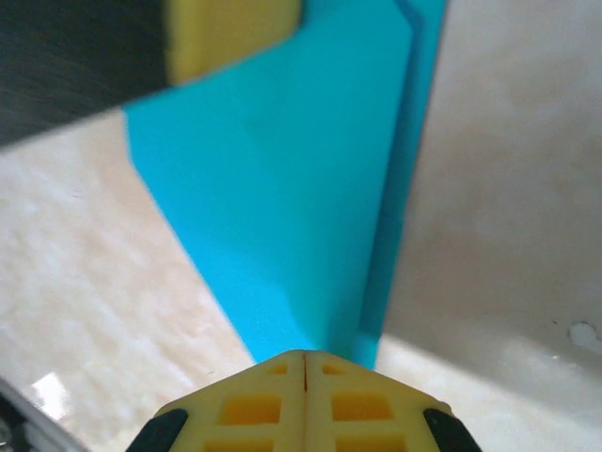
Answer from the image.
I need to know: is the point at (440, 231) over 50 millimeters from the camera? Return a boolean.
true
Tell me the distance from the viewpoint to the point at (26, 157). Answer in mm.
Maybe 165 millimeters.
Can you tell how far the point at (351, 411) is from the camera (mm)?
Roughly 72 millimeters.
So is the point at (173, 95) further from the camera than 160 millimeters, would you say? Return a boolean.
false
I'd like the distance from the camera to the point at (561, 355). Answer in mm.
83 millimeters, roughly.
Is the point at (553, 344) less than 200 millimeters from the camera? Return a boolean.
true
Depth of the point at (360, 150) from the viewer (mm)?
The depth is 90 millimeters.
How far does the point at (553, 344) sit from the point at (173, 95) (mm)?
About 123 millimeters.
